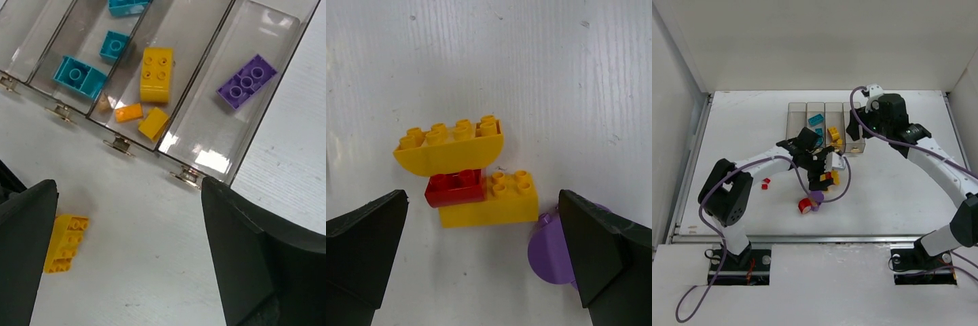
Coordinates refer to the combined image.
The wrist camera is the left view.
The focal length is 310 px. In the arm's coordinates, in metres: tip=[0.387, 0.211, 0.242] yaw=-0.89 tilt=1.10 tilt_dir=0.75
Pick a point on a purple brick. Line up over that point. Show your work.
Purple brick: pixel (247, 79)
Spot straight below the gripper: (161, 201)
Offset right in the image ~ 0.099 m
Offset up in the image ~ 0.129 m
Image right, in the arm's axes = (cos(yaw), sin(yaw)) = (cos(-0.89), sin(-0.89)) = (0.629, -0.777)
Image up, in the arm's axes = (-sin(yaw), cos(yaw)) = (0.777, 0.629)
Move = offset right * image right + offset up * image up = 0.099 * (0.629, -0.777) + 0.129 * (0.777, 0.629) = (0.163, 0.004) m
Goal = tip + move = (0.387, 0.211) + (0.163, 0.004) = (0.550, 0.215) m
Distance to move = sqrt(0.163**2 + 0.004**2) = 0.163 m
Lined up to begin with (within 0.02 m)? 0.163 >= 0.02, so no
